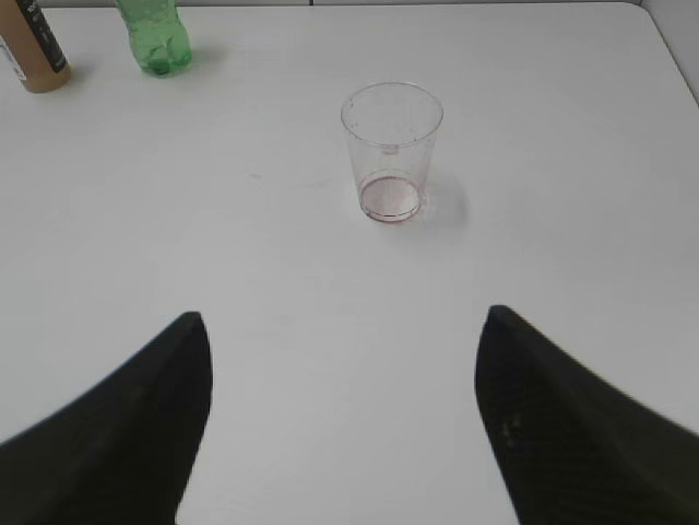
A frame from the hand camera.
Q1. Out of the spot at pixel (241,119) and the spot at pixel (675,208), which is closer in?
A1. the spot at pixel (675,208)

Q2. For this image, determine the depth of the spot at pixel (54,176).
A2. 48.4cm

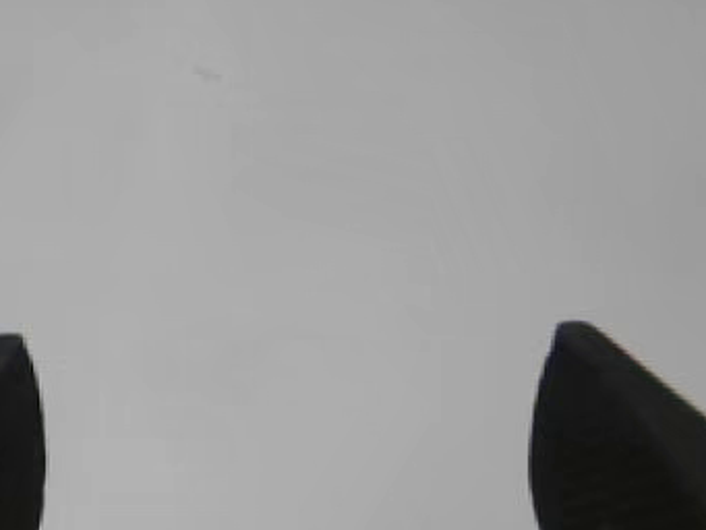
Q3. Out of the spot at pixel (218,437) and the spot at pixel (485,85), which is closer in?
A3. the spot at pixel (218,437)

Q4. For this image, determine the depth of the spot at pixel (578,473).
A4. 11.1cm

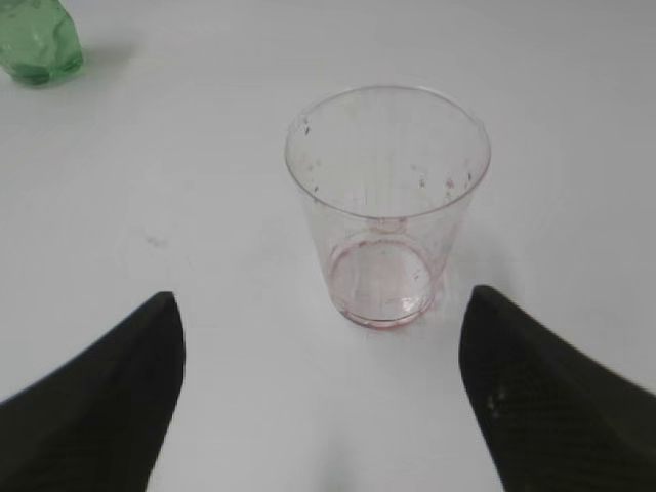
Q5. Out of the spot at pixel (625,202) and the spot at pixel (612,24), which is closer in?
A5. the spot at pixel (625,202)

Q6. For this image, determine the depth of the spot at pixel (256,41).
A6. 39.9cm

